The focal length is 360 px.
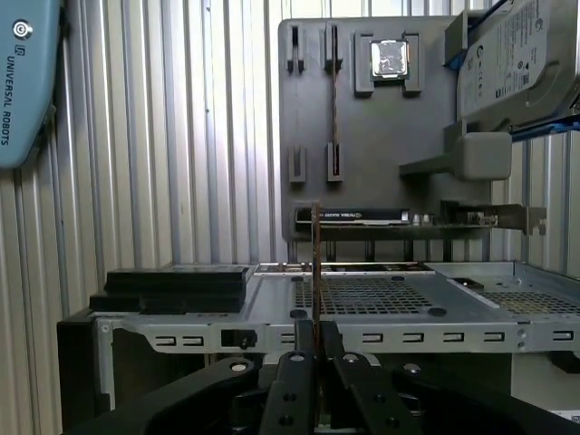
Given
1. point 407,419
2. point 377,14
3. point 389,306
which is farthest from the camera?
point 377,14

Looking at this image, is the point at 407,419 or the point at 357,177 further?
the point at 357,177

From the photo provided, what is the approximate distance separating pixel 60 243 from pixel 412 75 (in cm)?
38.5

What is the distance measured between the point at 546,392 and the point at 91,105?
17.07 inches

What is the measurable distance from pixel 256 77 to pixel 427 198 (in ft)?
0.669

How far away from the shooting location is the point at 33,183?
1.175 ft

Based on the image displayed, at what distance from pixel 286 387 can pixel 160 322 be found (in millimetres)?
125

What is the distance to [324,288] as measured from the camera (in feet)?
0.865

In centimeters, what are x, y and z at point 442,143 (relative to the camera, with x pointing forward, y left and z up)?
(34.7, -14.8, 7.6)

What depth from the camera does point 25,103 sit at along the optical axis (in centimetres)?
31.8

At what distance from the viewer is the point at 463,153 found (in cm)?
21.6

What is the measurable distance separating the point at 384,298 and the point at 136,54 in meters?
0.322

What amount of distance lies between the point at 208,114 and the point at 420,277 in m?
0.247

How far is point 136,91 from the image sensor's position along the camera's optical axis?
1.149 feet

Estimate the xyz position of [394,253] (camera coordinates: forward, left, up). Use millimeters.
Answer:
(362, -105, -32)

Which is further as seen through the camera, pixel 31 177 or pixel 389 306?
pixel 31 177

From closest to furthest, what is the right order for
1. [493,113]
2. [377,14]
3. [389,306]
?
1. [389,306]
2. [493,113]
3. [377,14]

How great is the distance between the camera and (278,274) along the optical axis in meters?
0.309

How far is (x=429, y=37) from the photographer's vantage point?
339mm

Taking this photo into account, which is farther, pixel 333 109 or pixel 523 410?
pixel 333 109

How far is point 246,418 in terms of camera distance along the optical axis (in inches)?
4.10

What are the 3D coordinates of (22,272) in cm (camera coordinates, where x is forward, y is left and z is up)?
(36.5, 27.6, -5.3)

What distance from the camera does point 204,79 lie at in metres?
0.349
